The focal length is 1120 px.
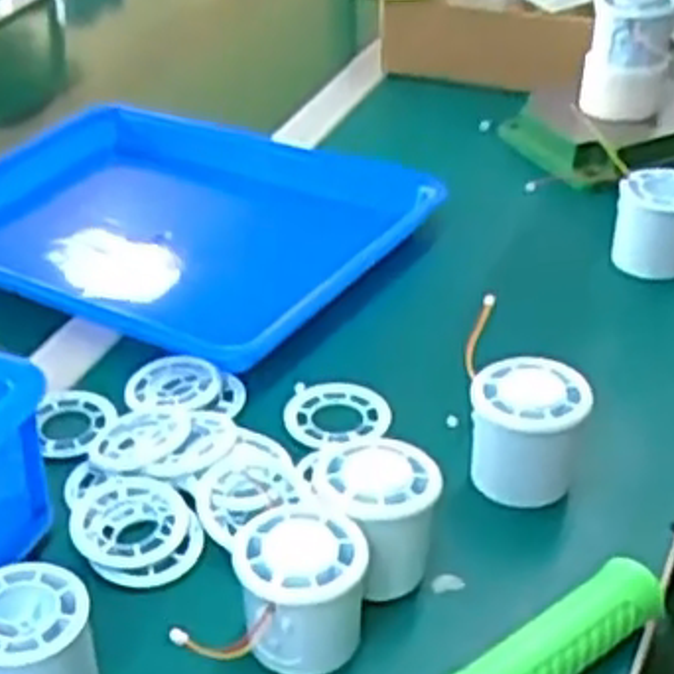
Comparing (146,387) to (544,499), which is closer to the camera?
(544,499)

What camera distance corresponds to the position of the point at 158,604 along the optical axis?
524 mm

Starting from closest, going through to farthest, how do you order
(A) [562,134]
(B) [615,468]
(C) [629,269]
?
1. (B) [615,468]
2. (C) [629,269]
3. (A) [562,134]

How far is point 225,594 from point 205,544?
0.090 ft

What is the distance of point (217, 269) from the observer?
34.03 inches

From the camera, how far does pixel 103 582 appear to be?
52.3cm

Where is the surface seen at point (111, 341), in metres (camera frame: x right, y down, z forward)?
(-0.143, 0.003, 0.706)

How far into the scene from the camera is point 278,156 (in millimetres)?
860

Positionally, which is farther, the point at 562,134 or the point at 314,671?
the point at 562,134

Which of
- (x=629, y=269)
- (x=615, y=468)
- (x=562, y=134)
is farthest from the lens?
(x=562, y=134)

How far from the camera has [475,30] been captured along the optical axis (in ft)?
3.146

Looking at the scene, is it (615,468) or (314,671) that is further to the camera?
(615,468)

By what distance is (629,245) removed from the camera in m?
0.749

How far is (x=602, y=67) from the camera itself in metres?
0.860

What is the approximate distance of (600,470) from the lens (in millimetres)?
608

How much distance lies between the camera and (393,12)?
0.980 m

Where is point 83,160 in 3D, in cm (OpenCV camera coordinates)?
(-20.1, -13.9, 88.9)

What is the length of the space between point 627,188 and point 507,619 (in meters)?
0.323

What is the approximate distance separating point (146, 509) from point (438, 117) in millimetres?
505

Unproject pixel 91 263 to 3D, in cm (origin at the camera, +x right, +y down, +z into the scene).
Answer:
(-19.3, -5.8, 87.5)

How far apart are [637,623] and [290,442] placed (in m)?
0.213

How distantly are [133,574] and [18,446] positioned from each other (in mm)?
83

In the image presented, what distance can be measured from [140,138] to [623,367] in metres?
0.428
